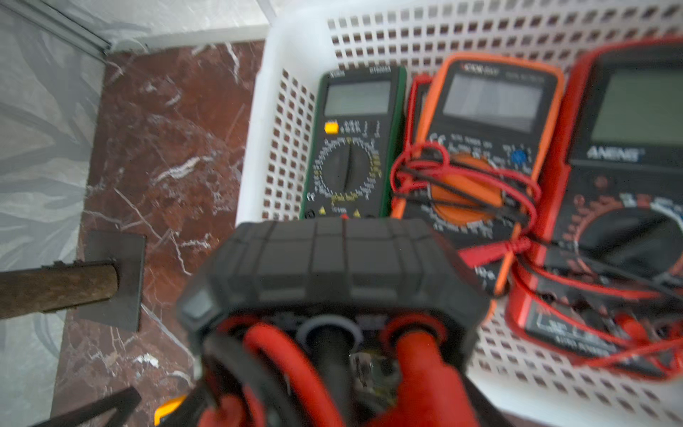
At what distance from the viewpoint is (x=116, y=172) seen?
0.420 m

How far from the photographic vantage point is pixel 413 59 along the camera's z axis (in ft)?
0.757

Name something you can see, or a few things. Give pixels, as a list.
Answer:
- dark multimeter (333, 267)

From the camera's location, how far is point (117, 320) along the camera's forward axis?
394 mm

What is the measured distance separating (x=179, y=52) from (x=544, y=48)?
482 mm

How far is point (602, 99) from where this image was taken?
0.456 feet

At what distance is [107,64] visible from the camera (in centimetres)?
44.5

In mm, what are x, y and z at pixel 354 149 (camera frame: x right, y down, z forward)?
(19, -55, 217)

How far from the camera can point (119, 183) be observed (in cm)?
41.5

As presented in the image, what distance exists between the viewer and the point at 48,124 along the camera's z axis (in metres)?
0.434

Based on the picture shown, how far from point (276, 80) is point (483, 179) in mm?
182

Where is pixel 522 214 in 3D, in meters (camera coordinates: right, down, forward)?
(0.115, 0.000, 0.145)

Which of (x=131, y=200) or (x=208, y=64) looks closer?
(x=208, y=64)

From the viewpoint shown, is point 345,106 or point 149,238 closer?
point 345,106

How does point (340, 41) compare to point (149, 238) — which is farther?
point (149, 238)

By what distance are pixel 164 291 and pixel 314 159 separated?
0.325m

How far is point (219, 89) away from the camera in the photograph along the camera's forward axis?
0.361 metres

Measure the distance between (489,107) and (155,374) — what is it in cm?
52.3
